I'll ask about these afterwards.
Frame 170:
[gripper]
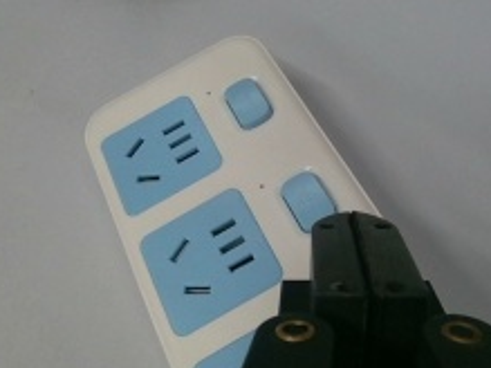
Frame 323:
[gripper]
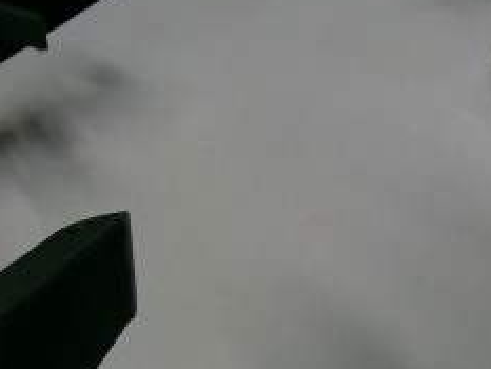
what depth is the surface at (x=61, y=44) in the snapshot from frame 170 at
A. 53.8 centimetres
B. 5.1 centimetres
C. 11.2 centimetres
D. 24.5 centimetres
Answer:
D.
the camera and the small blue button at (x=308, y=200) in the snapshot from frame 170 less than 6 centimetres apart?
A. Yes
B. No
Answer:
B.
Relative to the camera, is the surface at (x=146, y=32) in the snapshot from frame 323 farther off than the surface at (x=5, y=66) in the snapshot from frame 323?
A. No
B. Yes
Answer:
A.
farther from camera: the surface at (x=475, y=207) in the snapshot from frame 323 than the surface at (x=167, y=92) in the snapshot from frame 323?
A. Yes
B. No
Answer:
B.
